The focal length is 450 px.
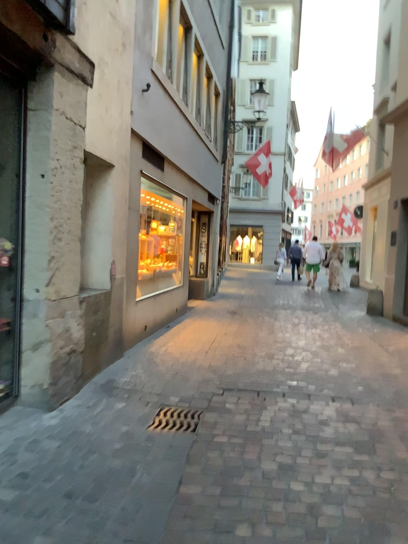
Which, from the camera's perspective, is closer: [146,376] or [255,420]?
[255,420]

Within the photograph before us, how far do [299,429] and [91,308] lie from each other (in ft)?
6.81

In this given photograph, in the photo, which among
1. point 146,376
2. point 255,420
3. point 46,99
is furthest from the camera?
point 146,376

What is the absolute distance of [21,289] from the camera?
11.4 feet

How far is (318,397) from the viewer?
4152mm

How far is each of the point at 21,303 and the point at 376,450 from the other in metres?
2.77

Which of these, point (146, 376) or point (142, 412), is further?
point (146, 376)

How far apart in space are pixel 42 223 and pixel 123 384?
1.71m

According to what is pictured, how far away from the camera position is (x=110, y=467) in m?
2.67

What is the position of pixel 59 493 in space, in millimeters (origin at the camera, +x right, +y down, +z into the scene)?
(-742, 1172, 2350)

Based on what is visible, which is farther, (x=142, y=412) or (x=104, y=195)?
(x=104, y=195)

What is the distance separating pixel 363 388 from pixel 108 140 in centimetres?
349

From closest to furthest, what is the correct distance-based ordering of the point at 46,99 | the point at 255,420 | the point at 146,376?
the point at 46,99
the point at 255,420
the point at 146,376

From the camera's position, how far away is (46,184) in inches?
132

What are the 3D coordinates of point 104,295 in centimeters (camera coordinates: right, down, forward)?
(-99, 29, 453)

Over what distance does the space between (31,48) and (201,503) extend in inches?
117

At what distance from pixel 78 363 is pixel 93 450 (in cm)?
111

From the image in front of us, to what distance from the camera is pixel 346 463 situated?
288 centimetres

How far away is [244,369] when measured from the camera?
4992 millimetres

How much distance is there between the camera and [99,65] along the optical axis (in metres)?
4.12

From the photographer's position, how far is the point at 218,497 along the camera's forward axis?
7.95ft

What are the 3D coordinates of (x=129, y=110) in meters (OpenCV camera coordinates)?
(-0.76, -1.61, 4.72)

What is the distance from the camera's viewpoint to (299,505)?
7.73ft
